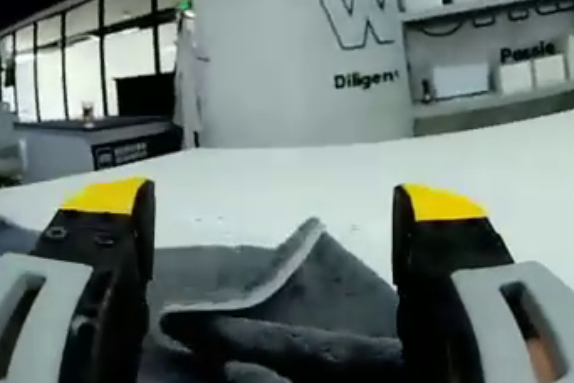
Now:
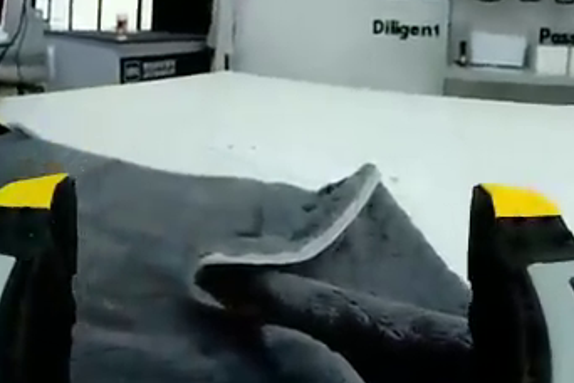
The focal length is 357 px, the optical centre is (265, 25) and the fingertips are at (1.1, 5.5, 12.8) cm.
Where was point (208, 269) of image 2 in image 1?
[168, 317]
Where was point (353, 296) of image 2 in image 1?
[294, 330]
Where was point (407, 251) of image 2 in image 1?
[360, 289]
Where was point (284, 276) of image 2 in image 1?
[237, 320]
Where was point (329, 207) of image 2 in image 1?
[277, 259]
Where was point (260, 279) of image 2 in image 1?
[215, 324]
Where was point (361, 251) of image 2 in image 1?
[315, 294]
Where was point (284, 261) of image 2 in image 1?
[233, 307]
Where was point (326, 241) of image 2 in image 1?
[274, 287]
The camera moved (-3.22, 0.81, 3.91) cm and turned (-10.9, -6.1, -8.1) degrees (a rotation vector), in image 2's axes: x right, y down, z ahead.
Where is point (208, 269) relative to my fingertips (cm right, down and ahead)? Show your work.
Match in image 1: (168, 317)
Lens distortion: too large to triangulate
Estimated depth ≈ 15.0 cm
Right of the camera ≈ -3.0 cm
Down from the camera ≈ 12.5 cm
From the fingertips = (right, down, depth) - fingertips = (-3.0, 12.5, 15.0) - (1.1, 5.5, 12.8) = (-4.1, 7.0, 2.2) cm
Between the fingers? no
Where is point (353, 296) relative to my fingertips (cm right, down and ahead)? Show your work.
Match in image 1: (294, 330)
Lens distortion: too large to triangulate
Estimated depth ≈ 13.5 cm
Right of the camera ≈ 4.3 cm
Down from the camera ≈ 13.4 cm
From the fingertips = (right, down, depth) - fingertips = (4.3, 13.4, 13.5) - (1.1, 5.5, 12.8) = (3.2, 7.9, 0.7) cm
Between the fingers? no
